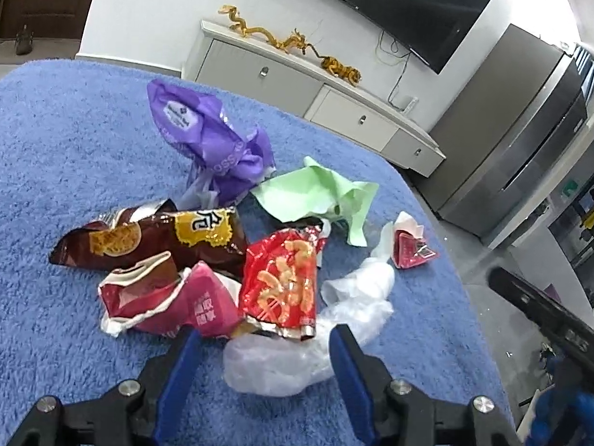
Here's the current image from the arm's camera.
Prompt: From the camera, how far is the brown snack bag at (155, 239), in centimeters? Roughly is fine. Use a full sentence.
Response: Along the camera's viewing axis, the brown snack bag at (155, 239) is 13cm out.

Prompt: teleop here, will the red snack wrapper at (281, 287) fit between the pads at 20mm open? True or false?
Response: false

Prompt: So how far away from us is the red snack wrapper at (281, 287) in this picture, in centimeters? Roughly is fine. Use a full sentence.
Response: The estimated depth of the red snack wrapper at (281, 287) from the camera is 13cm.

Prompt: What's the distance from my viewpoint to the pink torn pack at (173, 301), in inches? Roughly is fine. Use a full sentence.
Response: The distance between the lens and the pink torn pack at (173, 301) is 5in.

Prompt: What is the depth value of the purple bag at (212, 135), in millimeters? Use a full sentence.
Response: The depth of the purple bag at (212, 135) is 147mm.

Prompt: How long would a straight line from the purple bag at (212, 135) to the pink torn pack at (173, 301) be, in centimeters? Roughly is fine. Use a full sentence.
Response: The 3D distance between the purple bag at (212, 135) and the pink torn pack at (173, 301) comes to 9cm.

